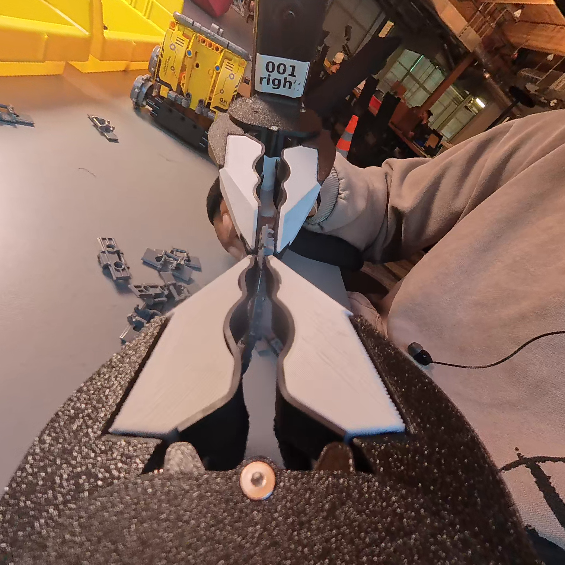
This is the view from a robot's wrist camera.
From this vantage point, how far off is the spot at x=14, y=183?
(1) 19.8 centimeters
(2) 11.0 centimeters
1
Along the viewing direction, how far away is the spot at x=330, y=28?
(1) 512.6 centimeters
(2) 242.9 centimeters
1
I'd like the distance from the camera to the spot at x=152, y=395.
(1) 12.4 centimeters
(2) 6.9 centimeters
2
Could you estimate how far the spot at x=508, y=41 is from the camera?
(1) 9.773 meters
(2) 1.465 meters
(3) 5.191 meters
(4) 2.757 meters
3
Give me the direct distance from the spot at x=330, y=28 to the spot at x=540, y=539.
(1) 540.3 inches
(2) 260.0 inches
2
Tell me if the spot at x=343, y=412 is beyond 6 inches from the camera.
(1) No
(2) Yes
1
